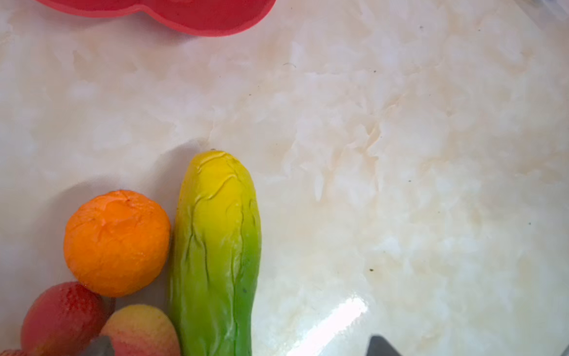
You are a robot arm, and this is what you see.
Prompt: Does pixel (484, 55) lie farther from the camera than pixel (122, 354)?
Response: yes

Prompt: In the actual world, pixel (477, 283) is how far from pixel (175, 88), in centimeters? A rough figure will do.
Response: around 26 cm

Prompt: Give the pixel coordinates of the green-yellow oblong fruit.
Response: (216, 280)

